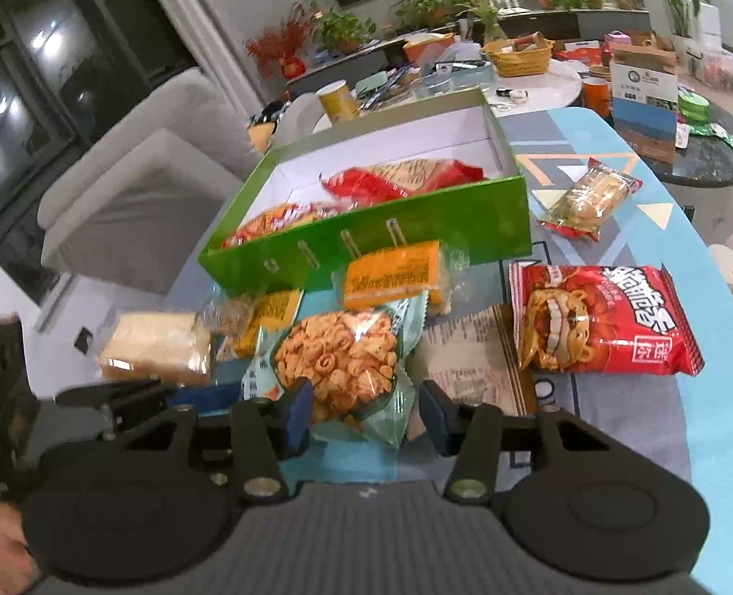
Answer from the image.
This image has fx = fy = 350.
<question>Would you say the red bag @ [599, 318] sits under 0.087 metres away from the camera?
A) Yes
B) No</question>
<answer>B)</answer>
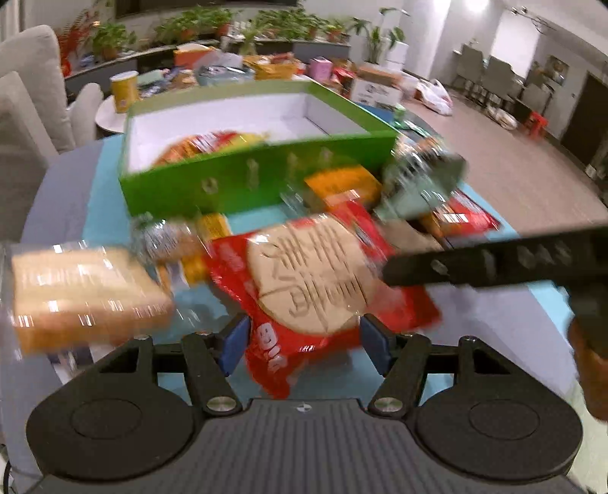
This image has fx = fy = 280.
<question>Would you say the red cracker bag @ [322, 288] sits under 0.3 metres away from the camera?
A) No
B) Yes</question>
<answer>B)</answer>
